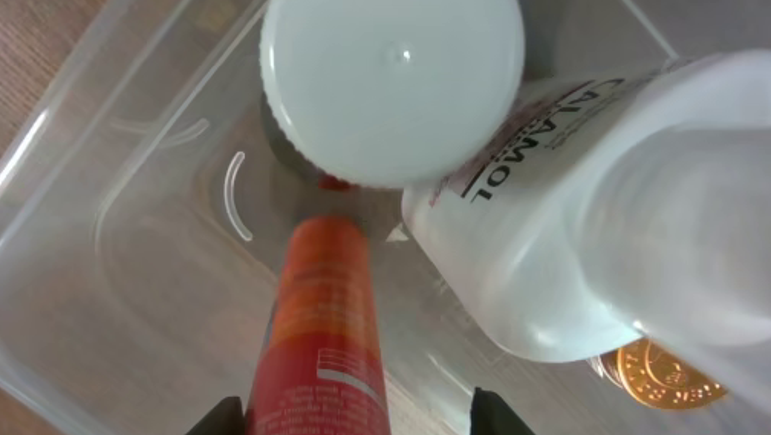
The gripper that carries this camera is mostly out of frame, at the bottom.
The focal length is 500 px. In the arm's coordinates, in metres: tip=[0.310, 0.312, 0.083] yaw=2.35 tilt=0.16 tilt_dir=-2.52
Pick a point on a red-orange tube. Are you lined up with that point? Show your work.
Red-orange tube: pixel (318, 368)
Where the gripper would land: (333, 270)
Gap right in the image ≈ -0.004 m
Gap up in the image ≈ 0.012 m, after correcting for the viewing angle (in raw pixels, the point is below the landing spot)
Image right, in the arm's axes = (cos(yaw), sin(yaw)) = (cos(2.35), sin(2.35)) = (-0.703, 0.711)
Image up, in the arm's axes = (-sin(yaw), cos(yaw)) = (-0.711, -0.703)
Move = gap right * image right + gap up * image up = -0.004 * (-0.703, 0.711) + 0.012 * (-0.711, -0.703) = (-0.006, -0.011) m
Goal = tip + move = (0.310, 0.312) + (-0.006, -0.011) = (0.304, 0.301) m
Distance to move = sqrt((-0.006)^2 + (-0.011)^2) = 0.013 m
Lined up (within 0.02 m)? 0.013 < 0.02, so yes
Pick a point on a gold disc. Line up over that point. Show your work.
Gold disc: pixel (657, 374)
Where the gripper would land: (333, 270)
Gap right in the image ≈ 0.087 m
Gap up in the image ≈ -0.011 m
Image right, in the arm's axes = (cos(yaw), sin(yaw)) = (cos(2.35), sin(2.35)) = (-0.703, 0.711)
Image up, in the arm's axes = (-sin(yaw), cos(yaw)) = (-0.711, -0.703)
Move = gap right * image right + gap up * image up = 0.087 * (-0.703, 0.711) + (-0.011) * (-0.711, -0.703) = (-0.053, 0.070) m
Goal = tip + move = (0.310, 0.312) + (-0.053, 0.070) = (0.257, 0.382) m
Distance to move = sqrt((-0.053)^2 + 0.070^2) = 0.088 m
Lined up to begin with (within 0.02 m)? 0.088 >= 0.02, so no
